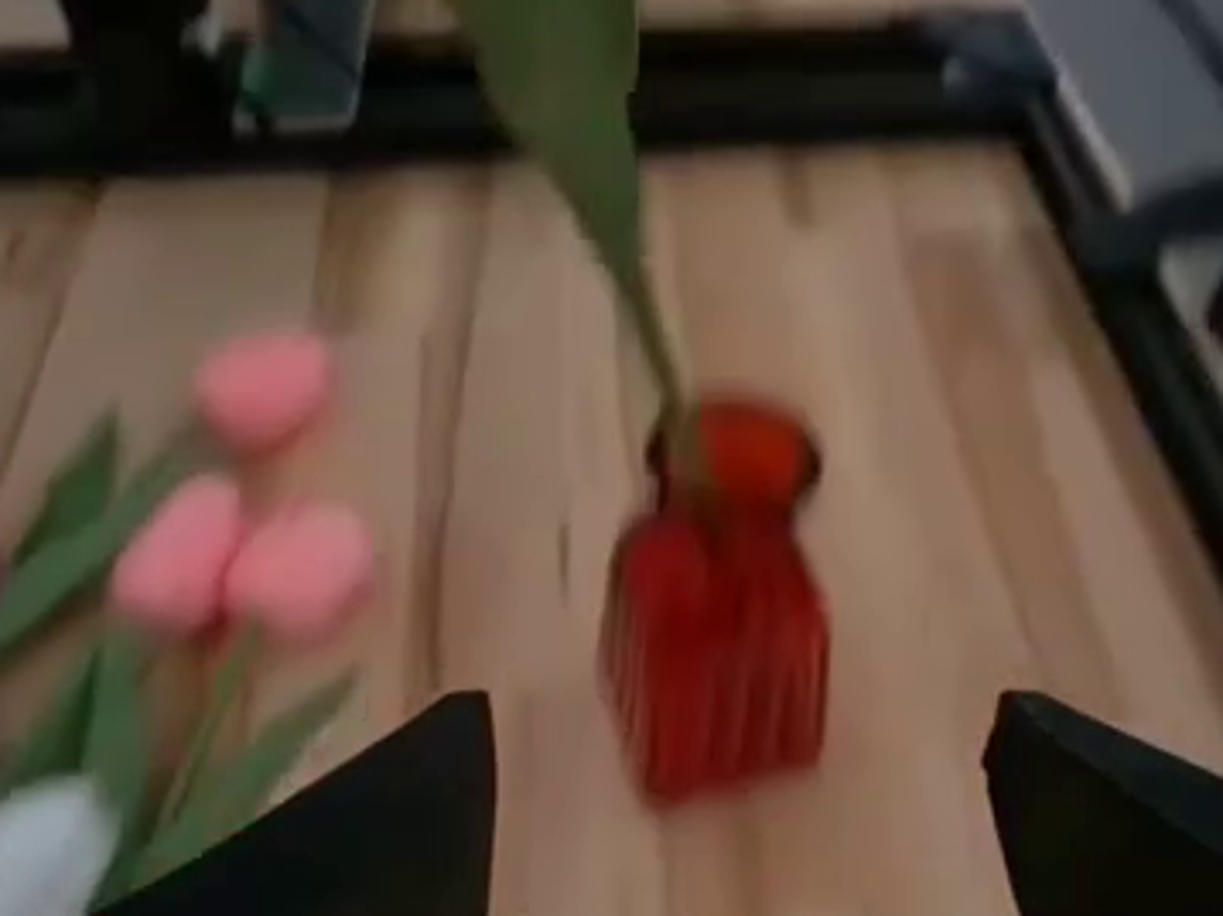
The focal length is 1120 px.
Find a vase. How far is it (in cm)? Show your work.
Position in the image: (719, 616)
Endpoints: (609, 599), (821, 599)
Apparent size = 821 - 609 = 212 px
True size ≈ 5.1 cm
Depth = focal length × true size / apparent size = 1120 × 5.1 / 212 = 26.9 cm
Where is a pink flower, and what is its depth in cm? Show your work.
Position in the image: (264, 384)
Endpoints: (207, 416), (329, 355)
Apparent size = √((329 - 207)² + (416 - 355)²) = 136 px
True size ≈ 4.6 cm
Depth = focal length × true size / apparent size = 1120 × 4.6 / 136 = 37.9 cm
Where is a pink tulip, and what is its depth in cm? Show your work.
Position in the image: (302, 572)
Endpoints: (270, 633), (333, 508)
Apparent size = √((333 - 270)² + (633 - 508)²) = 140 px
True size ≈ 4.2 cm
Depth = focal length × true size / apparent size = 1120 × 4.2 / 140 = 33.6 cm
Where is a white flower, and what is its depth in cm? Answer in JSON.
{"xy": [5, 886], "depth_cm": 25.3}
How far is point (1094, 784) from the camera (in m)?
0.085
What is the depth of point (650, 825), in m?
0.298
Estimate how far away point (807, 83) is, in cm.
48.0
